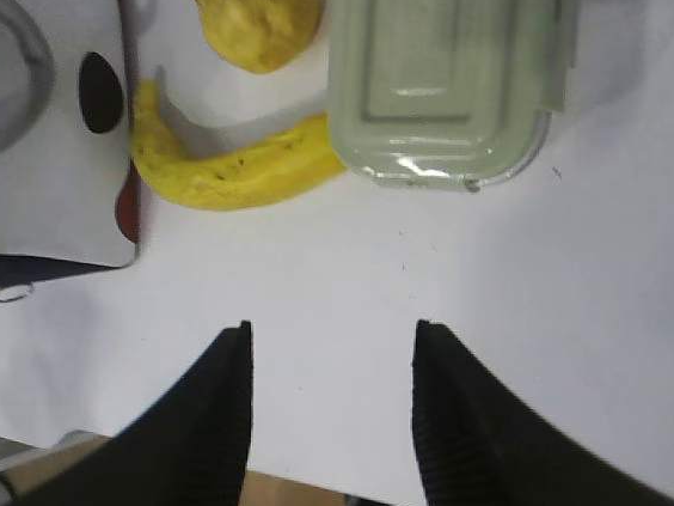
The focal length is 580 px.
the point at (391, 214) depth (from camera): 33.0 cm.
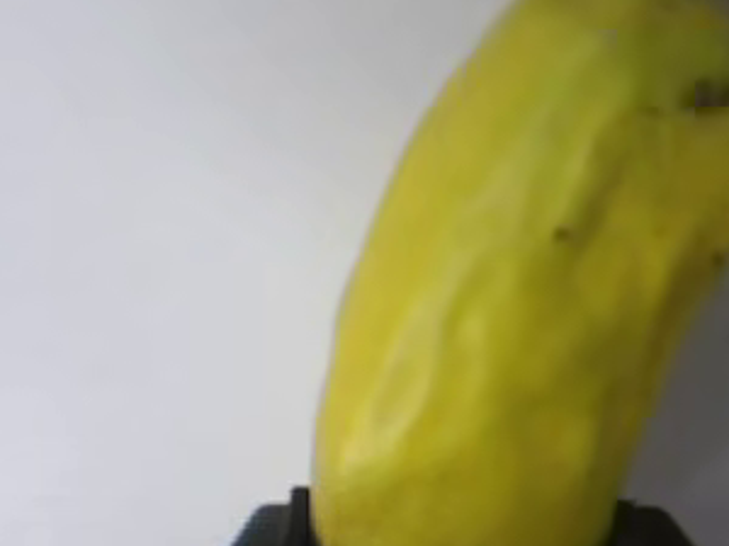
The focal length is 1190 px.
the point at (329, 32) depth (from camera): 14.5 cm.
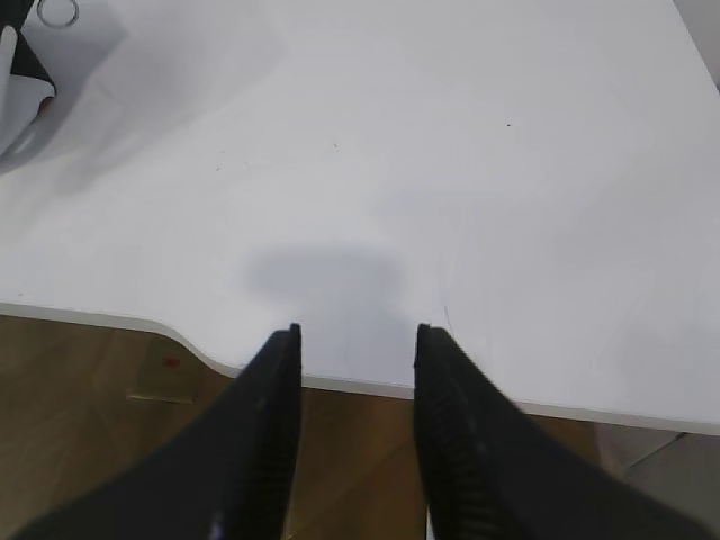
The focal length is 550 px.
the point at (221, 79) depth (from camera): 49.4 cm.
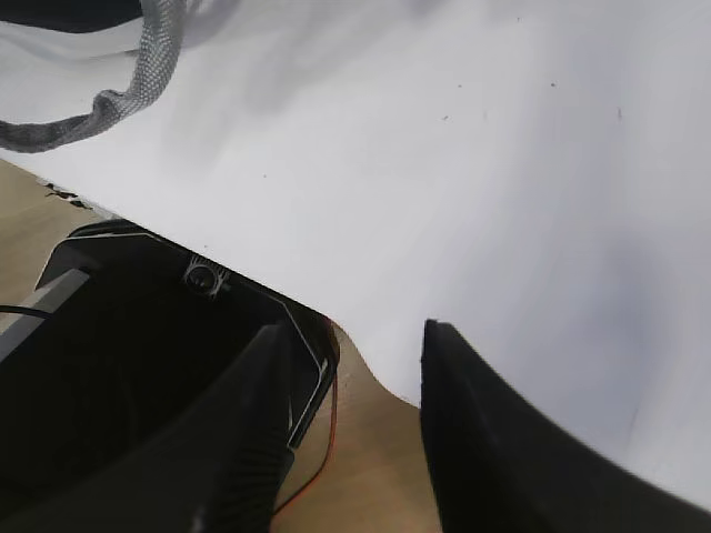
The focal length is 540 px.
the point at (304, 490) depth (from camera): 124.0 cm.
